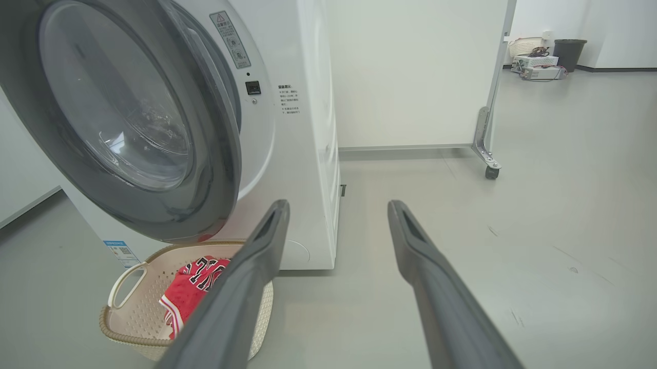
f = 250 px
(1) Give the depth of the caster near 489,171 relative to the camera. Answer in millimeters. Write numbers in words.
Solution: Nine hundred seven millimetres.
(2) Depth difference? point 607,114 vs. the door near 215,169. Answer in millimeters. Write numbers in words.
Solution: One thousand twenty-three millimetres.
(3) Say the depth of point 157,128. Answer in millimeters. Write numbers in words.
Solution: Four hundred eighty-six millimetres.
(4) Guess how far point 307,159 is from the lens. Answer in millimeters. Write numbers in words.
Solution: Four hundred thirty-eight millimetres.
